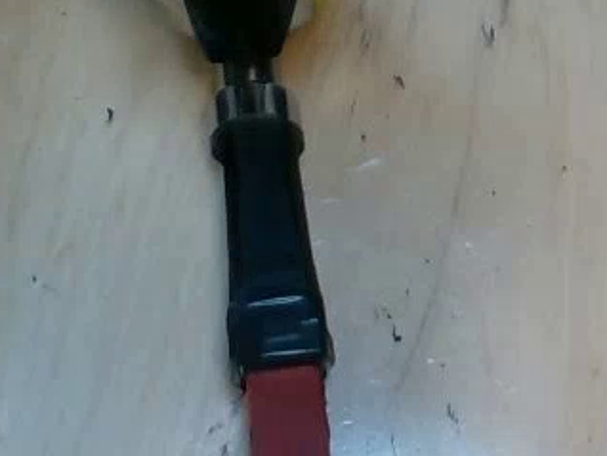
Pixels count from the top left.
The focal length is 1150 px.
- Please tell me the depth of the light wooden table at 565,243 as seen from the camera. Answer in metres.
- 0.329 m
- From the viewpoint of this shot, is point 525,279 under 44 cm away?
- Yes
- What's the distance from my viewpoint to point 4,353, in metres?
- 0.319 m
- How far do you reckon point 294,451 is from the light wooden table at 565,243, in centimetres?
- 10.3 cm
